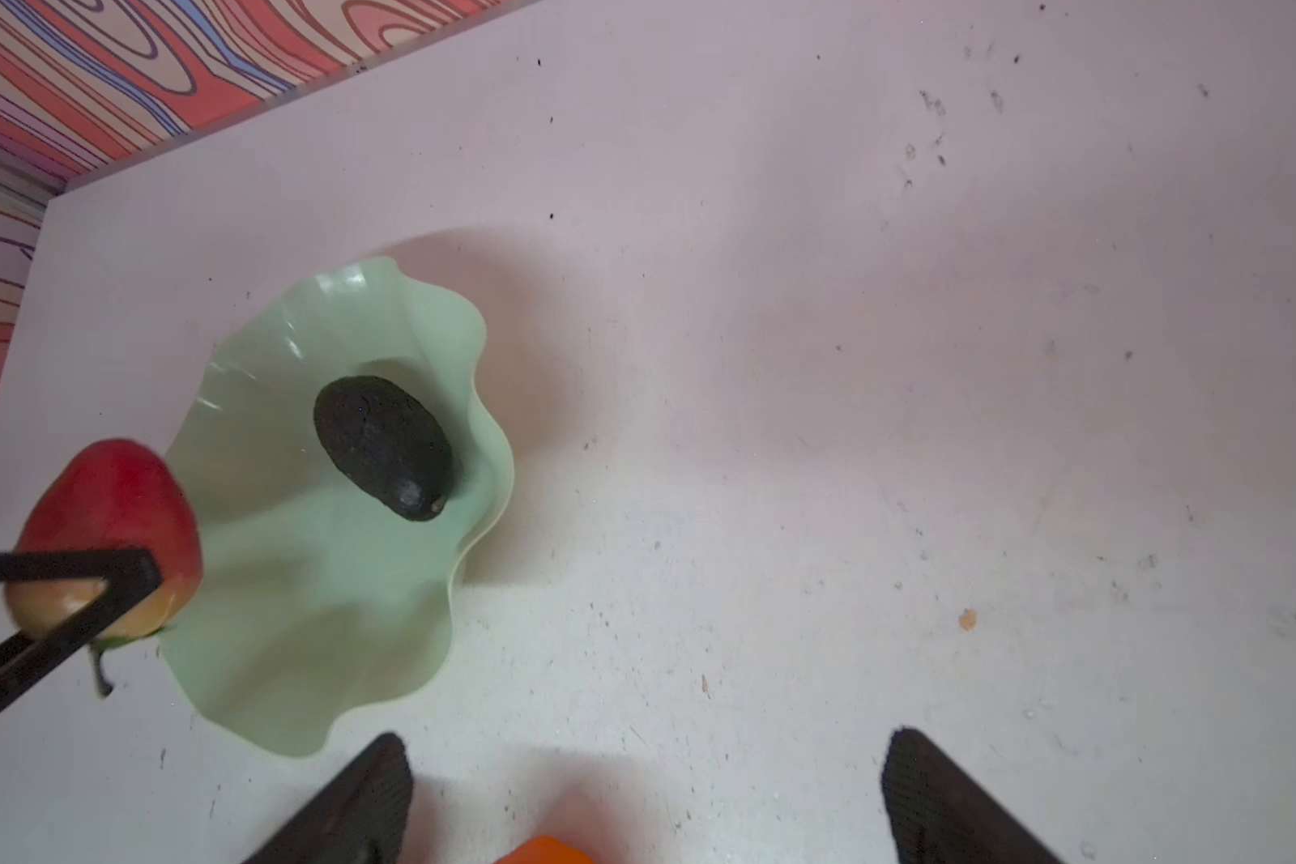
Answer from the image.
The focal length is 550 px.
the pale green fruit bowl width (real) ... 18.7 cm.
